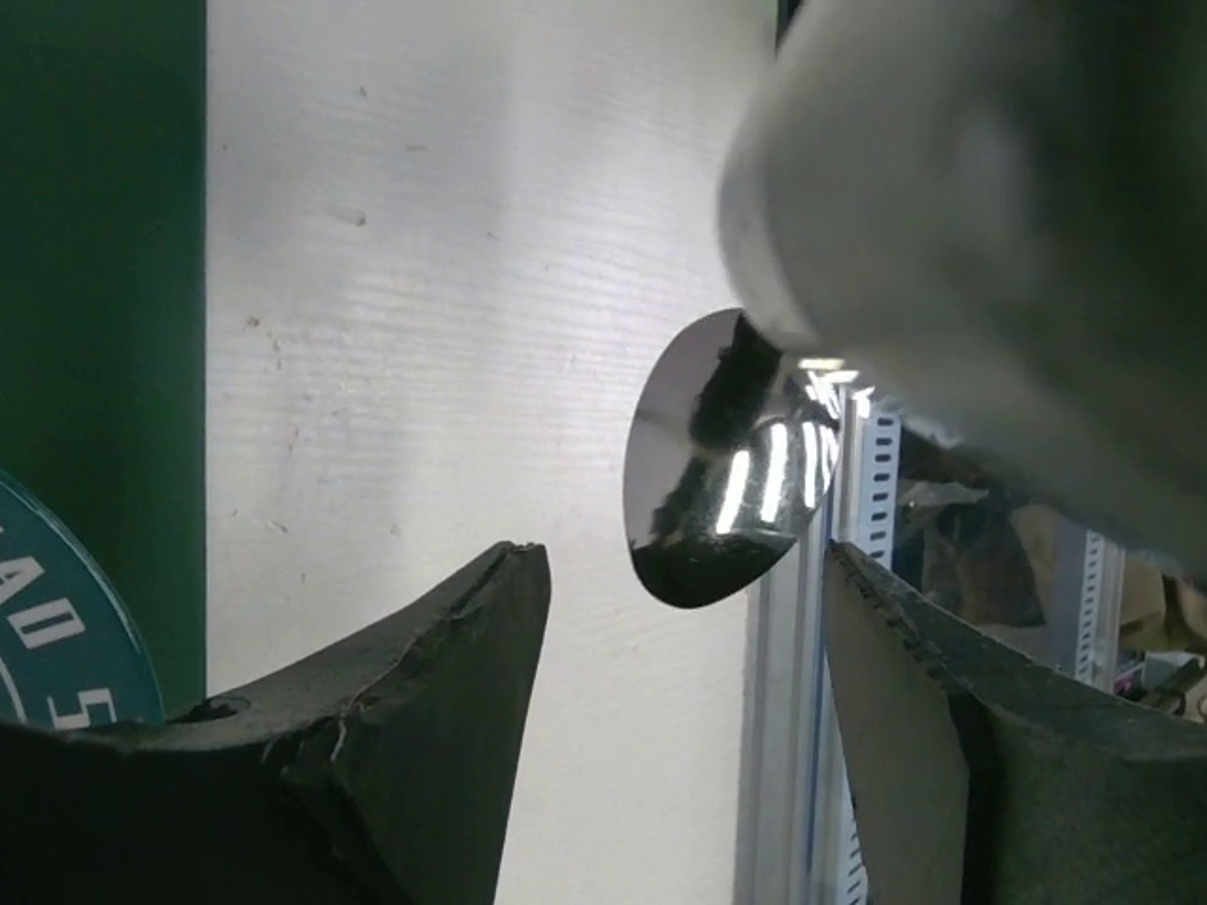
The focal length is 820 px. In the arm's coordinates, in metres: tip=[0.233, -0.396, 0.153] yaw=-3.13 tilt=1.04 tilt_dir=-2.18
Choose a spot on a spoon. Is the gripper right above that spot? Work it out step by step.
Spoon: pixel (740, 406)
Going straight down, the gripper lands at: (678, 561)
Gap right in the picture ≈ 0.004 m
Gap up in the picture ≈ 0.029 m
Picture right, in the arm's axes = (cos(yaw), sin(yaw)) = (cos(-3.13), sin(-3.13)) = (-1.000, -0.012)
Picture up, in the arm's axes = (-sin(yaw), cos(yaw)) = (0.012, -1.000)
Move = gap right × picture right + gap up × picture up = 0.004 × (-1.000, -0.012) + 0.029 × (0.012, -1.000) = (-0.004, -0.029) m
Target = tip + move = (0.233, -0.396) + (-0.004, -0.029) = (0.229, -0.425) m
Distance to move = √((-0.004)² + (-0.029)²) = 0.029 m
Lined up (within 0.02 m)? 0.029 ≥ 0.02, so no
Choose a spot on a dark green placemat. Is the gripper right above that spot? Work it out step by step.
Dark green placemat: pixel (40, 93)
Going straight down, the gripper lands at: (678, 561)
Gap right in the picture ≈ -0.073 m
Gap up in the picture ≈ 0.098 m
Picture right, in the arm's axes = (cos(yaw), sin(yaw)) = (cos(-3.13), sin(-3.13)) = (-1.000, -0.012)
Picture up, in the arm's axes = (-sin(yaw), cos(yaw)) = (0.012, -1.000)
Move = gap right × picture right + gap up × picture up = -0.073 × (-1.000, -0.012) + 0.098 × (0.012, -1.000) = (0.074, -0.097) m
Target = tip + move = (0.233, -0.396) + (0.074, -0.097) = (0.307, -0.493) m
Distance to move = √(0.074² + (-0.097)²) = 0.122 m
Lined up (within 0.02 m)? 0.122 ≥ 0.02, so no
